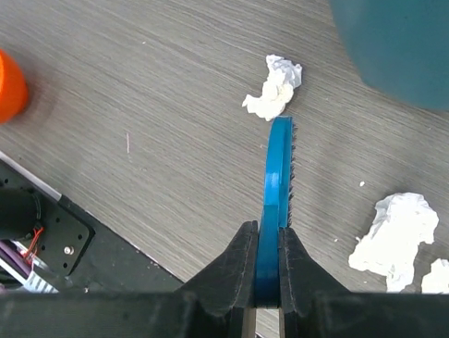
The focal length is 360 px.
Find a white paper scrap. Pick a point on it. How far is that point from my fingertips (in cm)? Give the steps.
Where the fingertips would meet: pixel (268, 233), depth ≈ 14.9 cm
White paper scrap: pixel (285, 78), depth ≈ 35.9 cm
Forward = object depth - fingertip depth = 35.9 - 14.9 = 21.0 cm
Right of the fingertips ≈ 1.3 cm
Down from the fingertips ≈ -12.8 cm
Total distance = √(forward² + right² + down²) = √(21.0² + 1.3² + (-12.8)²) = 24.6 cm
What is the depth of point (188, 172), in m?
0.41
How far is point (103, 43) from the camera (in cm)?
45.7
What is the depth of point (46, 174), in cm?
46.5
